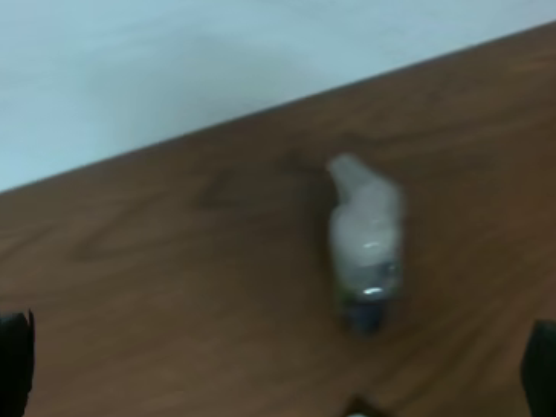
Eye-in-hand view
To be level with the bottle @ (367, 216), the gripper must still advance 21 cm.
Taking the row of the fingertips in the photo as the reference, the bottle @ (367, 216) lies above it.
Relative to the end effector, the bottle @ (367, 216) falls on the right.
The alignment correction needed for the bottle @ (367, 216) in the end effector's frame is 6 cm to the right and 9 cm down.
